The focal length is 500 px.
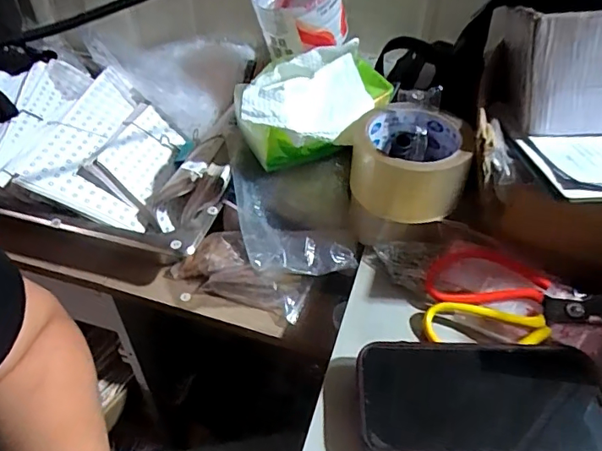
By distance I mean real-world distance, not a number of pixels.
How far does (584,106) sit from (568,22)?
0.214 feet

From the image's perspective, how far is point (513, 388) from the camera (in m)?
0.45

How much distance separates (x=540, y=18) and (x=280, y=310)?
0.33 metres

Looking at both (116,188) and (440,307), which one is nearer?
(440,307)

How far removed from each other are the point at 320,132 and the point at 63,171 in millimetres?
257

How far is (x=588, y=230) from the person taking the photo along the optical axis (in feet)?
1.23

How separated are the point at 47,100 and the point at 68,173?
0.672 feet

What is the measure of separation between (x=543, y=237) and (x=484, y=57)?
0.697 ft

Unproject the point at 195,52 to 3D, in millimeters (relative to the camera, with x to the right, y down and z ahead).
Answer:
(-123, -202, 587)

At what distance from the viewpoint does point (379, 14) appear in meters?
0.58

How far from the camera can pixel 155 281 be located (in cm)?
51.3

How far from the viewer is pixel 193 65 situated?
0.58 m

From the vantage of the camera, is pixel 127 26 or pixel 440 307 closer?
pixel 440 307

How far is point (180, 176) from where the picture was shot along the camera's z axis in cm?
46.3

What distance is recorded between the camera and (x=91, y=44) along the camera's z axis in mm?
590

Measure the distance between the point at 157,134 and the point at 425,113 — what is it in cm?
29.6

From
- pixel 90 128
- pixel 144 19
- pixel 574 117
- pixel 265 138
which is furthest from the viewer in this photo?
pixel 144 19

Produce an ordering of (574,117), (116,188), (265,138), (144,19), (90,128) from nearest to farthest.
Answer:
1. (574,117)
2. (265,138)
3. (116,188)
4. (90,128)
5. (144,19)

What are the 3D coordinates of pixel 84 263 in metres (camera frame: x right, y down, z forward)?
(-0.224, 0.039, 0.521)

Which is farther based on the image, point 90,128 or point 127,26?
point 127,26

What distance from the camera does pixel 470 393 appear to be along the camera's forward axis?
0.47 metres

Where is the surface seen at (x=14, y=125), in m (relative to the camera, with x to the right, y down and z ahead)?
(-0.331, -0.116, 0.582)

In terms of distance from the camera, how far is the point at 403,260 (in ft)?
1.44
